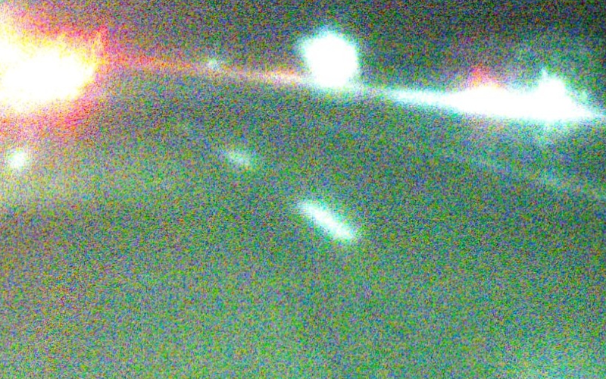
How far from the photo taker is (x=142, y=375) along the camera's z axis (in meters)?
12.7

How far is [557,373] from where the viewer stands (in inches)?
506

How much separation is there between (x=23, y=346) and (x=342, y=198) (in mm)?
13954

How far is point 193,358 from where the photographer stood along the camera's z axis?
13407 mm

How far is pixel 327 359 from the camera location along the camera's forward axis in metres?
13.4

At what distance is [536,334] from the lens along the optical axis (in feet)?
47.9

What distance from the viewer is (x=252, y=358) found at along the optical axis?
13.6m

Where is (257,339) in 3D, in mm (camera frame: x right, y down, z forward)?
(-242, 794, 13898)

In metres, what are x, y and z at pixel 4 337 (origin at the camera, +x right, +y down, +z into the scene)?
(-1.61, 0.80, 14.08)

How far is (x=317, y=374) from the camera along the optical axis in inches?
491

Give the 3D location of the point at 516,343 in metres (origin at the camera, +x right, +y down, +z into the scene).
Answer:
(1.19, 0.85, 14.41)

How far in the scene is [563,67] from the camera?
59.3m

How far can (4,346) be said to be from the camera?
1403 centimetres
